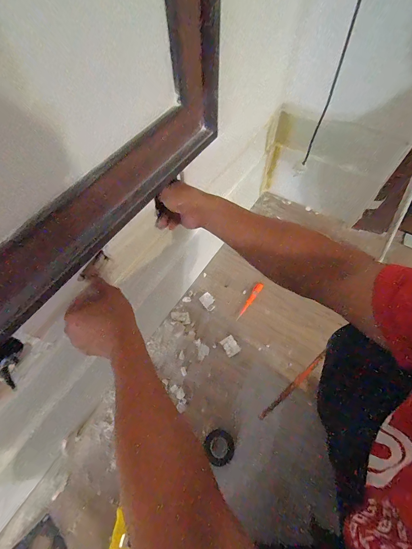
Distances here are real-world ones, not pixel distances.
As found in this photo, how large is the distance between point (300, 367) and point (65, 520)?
61.4 centimetres

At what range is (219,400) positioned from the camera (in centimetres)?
63.8

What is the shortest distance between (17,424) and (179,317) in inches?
16.42

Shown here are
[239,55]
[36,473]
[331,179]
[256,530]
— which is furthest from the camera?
[331,179]

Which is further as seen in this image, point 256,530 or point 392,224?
point 392,224

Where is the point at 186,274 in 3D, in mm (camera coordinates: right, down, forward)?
(-58, -1, 774)

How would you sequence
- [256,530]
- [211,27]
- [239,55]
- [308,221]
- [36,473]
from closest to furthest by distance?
[211,27], [256,530], [36,473], [239,55], [308,221]

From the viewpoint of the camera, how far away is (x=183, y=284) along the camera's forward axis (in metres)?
0.771

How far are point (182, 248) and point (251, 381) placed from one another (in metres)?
0.405

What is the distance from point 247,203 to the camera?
972 millimetres

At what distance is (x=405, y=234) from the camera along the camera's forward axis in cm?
81.1

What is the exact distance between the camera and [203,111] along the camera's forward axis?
1.437 ft

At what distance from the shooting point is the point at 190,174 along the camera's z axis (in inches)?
36.86

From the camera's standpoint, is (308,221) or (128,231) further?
(308,221)

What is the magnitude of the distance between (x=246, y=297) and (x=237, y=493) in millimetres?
442

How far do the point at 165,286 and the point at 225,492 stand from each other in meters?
0.488

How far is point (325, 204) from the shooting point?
0.864m

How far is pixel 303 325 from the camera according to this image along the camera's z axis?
71.0cm

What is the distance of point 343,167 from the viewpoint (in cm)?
74.3

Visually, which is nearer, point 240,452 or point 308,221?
point 240,452

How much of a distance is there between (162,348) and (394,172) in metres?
0.767

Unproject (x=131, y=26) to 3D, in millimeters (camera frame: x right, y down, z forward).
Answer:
(-87, -290, 305)

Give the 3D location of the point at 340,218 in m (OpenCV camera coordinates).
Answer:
(0.450, -0.189, 0.874)
